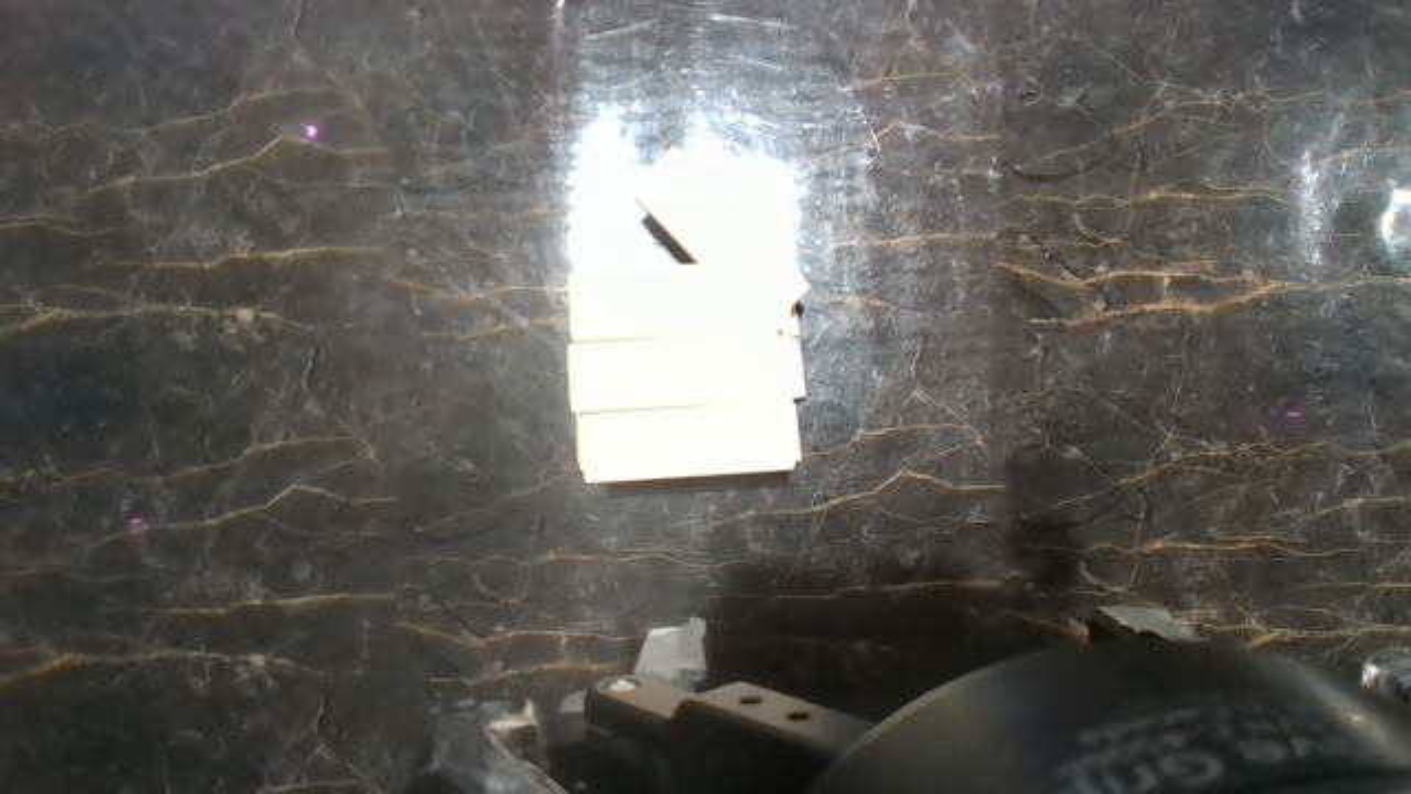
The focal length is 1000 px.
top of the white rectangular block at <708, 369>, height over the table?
7.1cm

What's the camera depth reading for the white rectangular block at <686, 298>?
35.5cm

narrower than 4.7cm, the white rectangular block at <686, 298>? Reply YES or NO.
YES

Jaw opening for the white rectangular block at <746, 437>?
2.3cm

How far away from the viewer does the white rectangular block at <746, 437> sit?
35.4cm

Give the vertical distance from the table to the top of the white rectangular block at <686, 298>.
7.0cm

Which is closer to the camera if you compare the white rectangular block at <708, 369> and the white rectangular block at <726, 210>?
the white rectangular block at <708, 369>

